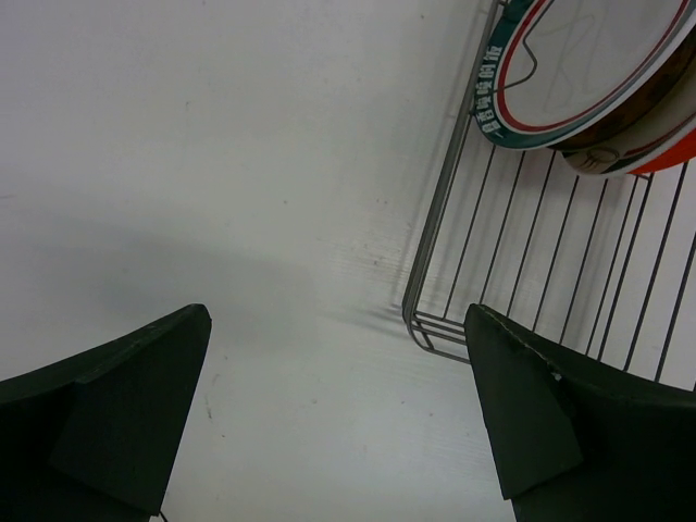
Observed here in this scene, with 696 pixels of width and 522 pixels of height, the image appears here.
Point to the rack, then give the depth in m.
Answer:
(435, 315), 0.409 m

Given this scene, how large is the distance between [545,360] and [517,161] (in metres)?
0.36

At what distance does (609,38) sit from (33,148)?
46.1 cm

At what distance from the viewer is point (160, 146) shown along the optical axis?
372 millimetres

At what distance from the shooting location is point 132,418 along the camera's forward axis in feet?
0.32

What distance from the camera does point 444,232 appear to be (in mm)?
407

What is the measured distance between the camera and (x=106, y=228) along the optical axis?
0.37 m

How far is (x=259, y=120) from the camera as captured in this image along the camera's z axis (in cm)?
38.2

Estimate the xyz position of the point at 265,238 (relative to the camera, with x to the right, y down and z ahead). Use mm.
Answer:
(-77, -25, 386)

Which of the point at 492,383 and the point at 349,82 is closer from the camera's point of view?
the point at 492,383

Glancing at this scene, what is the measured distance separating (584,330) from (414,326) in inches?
7.15

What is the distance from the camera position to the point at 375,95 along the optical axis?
1.293 feet

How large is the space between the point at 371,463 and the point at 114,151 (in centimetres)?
37.0

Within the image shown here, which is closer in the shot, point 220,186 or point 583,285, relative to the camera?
point 220,186

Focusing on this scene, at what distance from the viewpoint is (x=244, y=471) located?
1.282 feet

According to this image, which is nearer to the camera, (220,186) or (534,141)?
(534,141)

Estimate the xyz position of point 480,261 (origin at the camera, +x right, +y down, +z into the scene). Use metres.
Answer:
(0.125, -0.005, 0.412)

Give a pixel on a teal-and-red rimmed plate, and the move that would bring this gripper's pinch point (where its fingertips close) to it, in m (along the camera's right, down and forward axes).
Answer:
(576, 65), offset (0.170, -0.163, 0.156)

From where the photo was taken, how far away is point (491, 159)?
407 mm
